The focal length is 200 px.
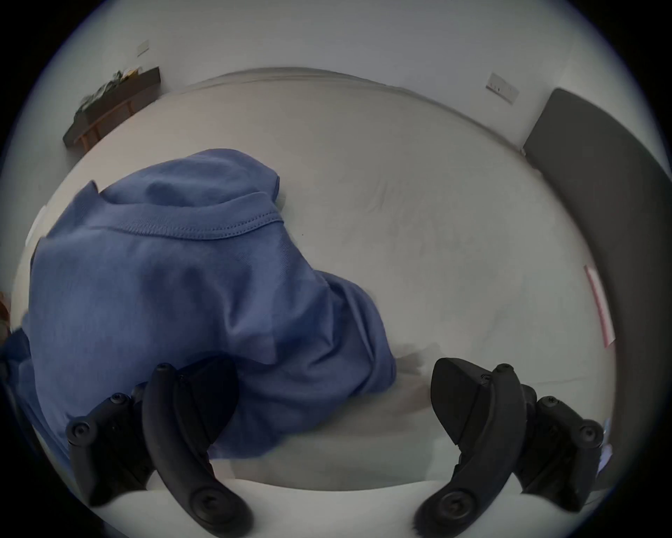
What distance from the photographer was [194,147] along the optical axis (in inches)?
6.94

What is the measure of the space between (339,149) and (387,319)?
7.26 inches

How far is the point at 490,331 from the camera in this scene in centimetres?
11.2

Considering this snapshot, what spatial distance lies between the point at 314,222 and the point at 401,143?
20.3 centimetres

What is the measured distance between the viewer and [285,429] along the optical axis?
0.243 ft

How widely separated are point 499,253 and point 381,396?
0.572ft

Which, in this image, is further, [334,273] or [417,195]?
[417,195]

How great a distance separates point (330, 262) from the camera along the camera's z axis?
12.3cm

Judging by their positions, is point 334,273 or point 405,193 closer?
point 334,273

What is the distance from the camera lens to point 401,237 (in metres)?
0.14

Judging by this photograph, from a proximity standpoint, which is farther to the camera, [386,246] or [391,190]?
[391,190]

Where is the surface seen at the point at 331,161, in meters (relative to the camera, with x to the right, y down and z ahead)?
(-0.005, -0.106, 0.178)

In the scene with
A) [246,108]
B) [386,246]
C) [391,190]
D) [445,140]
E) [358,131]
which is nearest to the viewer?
[386,246]

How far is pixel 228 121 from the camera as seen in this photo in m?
0.22

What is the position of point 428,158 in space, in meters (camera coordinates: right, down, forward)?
(0.124, -0.150, 0.222)

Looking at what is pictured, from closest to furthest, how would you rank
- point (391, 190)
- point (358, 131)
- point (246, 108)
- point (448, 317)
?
point (448, 317) → point (391, 190) → point (358, 131) → point (246, 108)

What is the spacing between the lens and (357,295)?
0.11m

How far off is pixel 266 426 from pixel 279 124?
0.31 m

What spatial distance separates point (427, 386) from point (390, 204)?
0.453ft

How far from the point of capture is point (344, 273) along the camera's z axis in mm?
120

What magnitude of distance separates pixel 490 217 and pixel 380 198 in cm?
14.3

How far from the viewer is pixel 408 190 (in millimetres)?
173

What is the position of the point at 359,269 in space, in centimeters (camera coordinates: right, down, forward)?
(1.4, 0.0, 12.3)
